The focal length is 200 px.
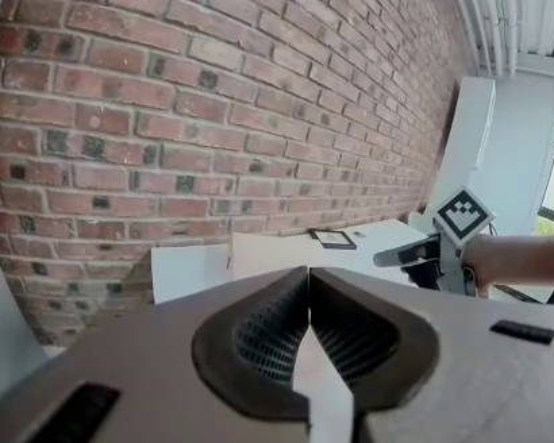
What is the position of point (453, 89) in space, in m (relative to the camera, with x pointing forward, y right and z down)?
(1.010, 1.375, -0.957)

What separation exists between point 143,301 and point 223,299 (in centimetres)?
61.0

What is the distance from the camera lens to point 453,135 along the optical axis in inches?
43.73

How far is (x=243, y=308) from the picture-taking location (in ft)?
0.262

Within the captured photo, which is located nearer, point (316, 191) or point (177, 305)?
point (177, 305)

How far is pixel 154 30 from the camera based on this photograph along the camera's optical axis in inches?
9.81

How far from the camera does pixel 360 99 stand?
0.586 metres

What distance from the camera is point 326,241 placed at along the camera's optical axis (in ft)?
2.312

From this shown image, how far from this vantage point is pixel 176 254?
497 millimetres

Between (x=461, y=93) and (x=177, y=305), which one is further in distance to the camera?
(x=461, y=93)

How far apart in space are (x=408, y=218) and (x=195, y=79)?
137.9 cm

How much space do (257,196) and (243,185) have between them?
57 mm

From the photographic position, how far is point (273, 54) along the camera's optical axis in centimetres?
38.0

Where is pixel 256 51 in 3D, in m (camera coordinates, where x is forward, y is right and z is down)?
(0.360, -0.059, -0.377)

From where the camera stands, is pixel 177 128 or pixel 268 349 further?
pixel 177 128

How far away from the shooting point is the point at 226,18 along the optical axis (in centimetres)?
28.9

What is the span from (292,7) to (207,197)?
0.529 metres
